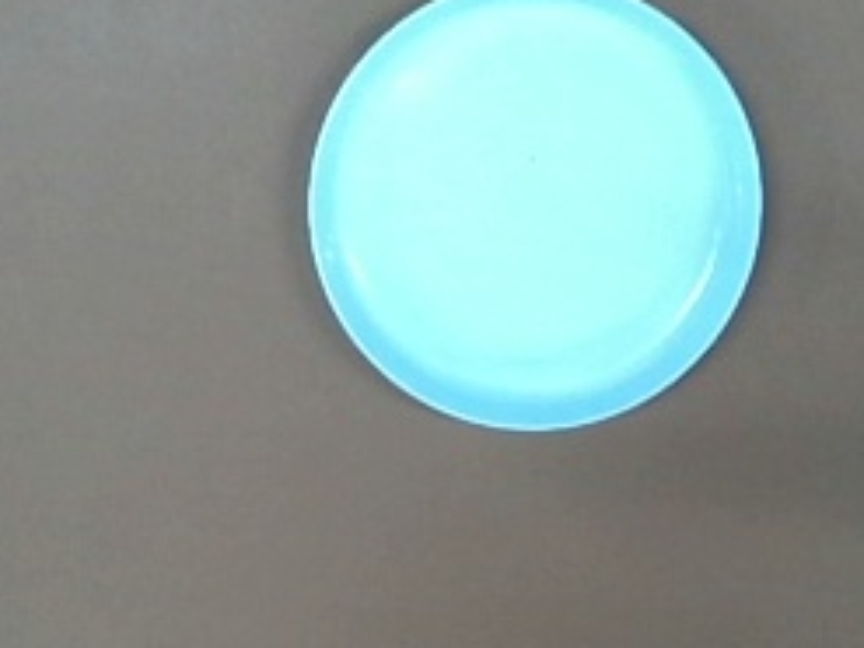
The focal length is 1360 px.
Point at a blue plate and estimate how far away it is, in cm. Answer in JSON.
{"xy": [536, 201], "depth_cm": 56.7}
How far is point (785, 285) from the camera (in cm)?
57.9
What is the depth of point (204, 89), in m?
0.565
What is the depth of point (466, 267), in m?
0.573
